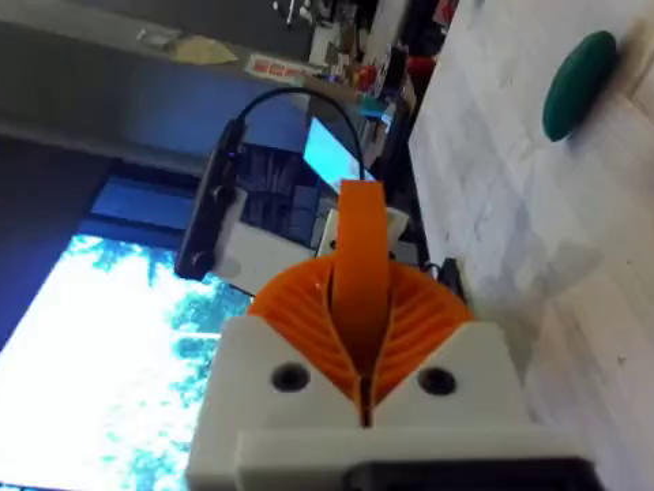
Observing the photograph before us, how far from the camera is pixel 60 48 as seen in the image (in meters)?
1.787

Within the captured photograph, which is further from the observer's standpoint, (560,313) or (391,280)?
(560,313)

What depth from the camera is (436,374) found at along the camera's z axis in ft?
0.383

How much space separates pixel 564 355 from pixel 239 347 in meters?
0.325

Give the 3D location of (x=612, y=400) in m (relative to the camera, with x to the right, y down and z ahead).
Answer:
(0.183, 0.100, 0.313)

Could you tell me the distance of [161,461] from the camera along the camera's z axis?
8.049 ft

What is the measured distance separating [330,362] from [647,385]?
255 mm

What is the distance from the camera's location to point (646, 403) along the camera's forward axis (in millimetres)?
285

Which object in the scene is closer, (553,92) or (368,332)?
(368,332)

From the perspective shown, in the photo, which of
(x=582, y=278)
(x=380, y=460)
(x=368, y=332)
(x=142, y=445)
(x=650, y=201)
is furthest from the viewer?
(x=142, y=445)

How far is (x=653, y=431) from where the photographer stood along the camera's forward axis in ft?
0.909

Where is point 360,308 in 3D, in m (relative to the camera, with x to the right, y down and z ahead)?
(0.010, 0.018, 0.144)

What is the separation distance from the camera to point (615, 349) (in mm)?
318

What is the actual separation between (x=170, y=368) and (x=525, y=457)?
2.724 m

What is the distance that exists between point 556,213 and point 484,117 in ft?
0.833

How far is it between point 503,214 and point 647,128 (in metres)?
0.204

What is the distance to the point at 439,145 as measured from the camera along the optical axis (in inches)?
31.86

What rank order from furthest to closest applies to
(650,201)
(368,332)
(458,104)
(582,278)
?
(458,104) → (582,278) → (650,201) → (368,332)

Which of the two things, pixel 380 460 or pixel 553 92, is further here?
pixel 553 92

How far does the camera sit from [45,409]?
2.386 metres

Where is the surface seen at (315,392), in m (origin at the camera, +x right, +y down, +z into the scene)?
(-0.002, 0.033, 0.111)

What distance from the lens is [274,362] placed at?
118mm

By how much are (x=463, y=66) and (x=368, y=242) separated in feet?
2.281
